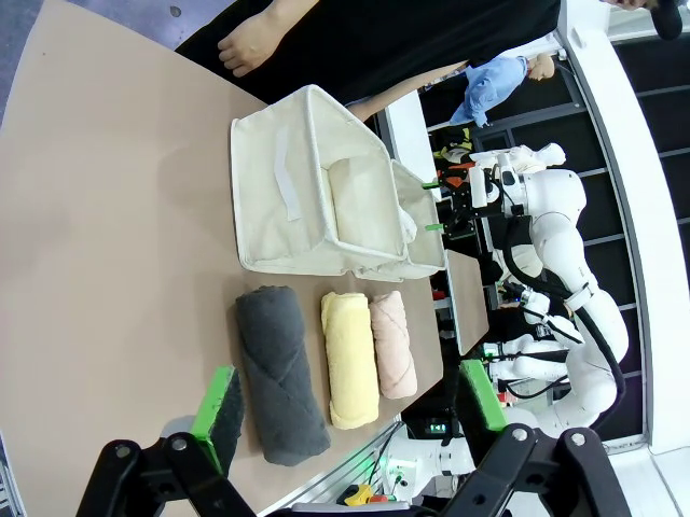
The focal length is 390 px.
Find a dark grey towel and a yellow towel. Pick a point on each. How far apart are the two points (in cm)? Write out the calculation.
Dark grey towel: at (291, 425), depth ≈ 40.8 cm
Yellow towel: at (346, 320), depth ≈ 59.4 cm
Difference in the image plane ≈ 11.3 cm
Depth difference = 59.4 − 40.8 = 18.6 cm
Total distance = √(difference in the image plane² + depth difference²) = √(11.3² + 18.6²) = 21.8 cm
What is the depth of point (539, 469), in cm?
8.9
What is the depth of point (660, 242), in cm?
321.6
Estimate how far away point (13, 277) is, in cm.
22.9
